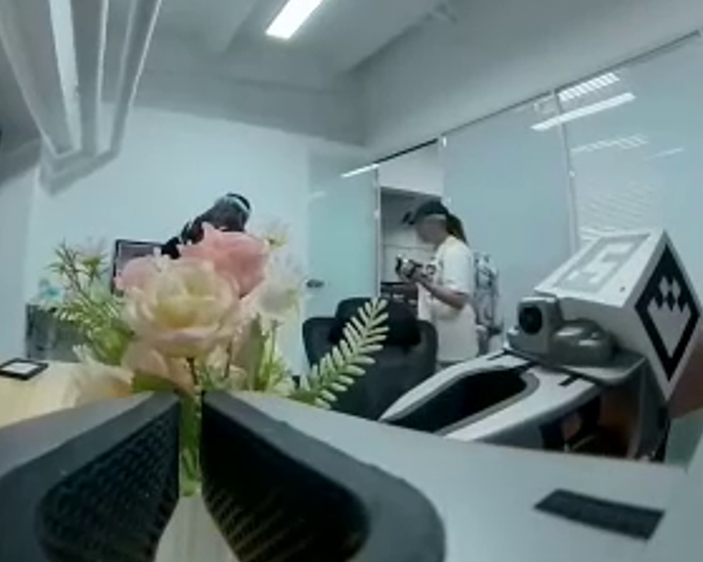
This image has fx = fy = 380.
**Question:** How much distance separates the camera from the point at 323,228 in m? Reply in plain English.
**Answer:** From the lens, the point at 323,228 is about 4.09 metres away.

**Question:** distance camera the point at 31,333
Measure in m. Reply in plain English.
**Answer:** The point at 31,333 is at a depth of 2.11 metres.

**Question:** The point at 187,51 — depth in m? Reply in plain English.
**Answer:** The camera is separated from the point at 187,51 by 3.06 metres.

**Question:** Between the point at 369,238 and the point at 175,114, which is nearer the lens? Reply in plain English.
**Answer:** Between the point at 175,114 and the point at 369,238, the one more in the foreground is the point at 175,114.

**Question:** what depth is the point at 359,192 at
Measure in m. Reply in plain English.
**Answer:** The distance from the camera to the point at 359,192 is 4.36 metres.

